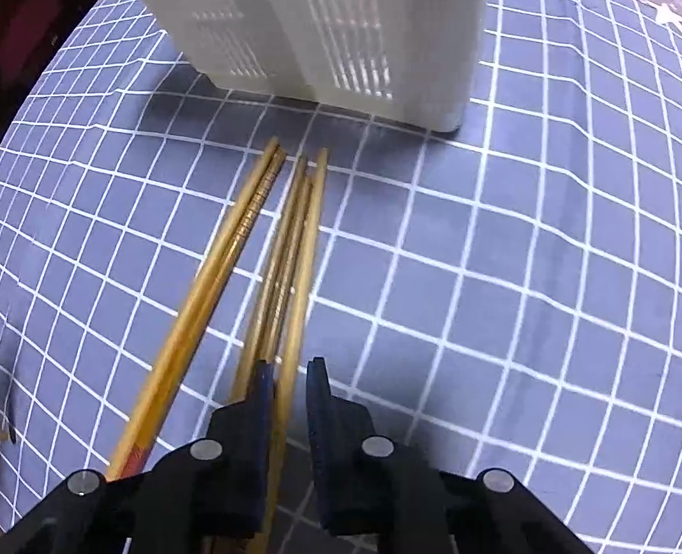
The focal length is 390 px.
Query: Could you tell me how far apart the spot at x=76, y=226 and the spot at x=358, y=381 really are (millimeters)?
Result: 174
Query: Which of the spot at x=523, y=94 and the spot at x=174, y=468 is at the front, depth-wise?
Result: spot at x=174, y=468
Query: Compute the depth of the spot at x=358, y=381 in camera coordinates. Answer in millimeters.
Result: 142
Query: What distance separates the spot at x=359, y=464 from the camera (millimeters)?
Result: 77
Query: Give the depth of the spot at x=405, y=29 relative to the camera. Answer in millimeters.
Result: 105
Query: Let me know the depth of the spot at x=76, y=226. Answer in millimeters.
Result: 184
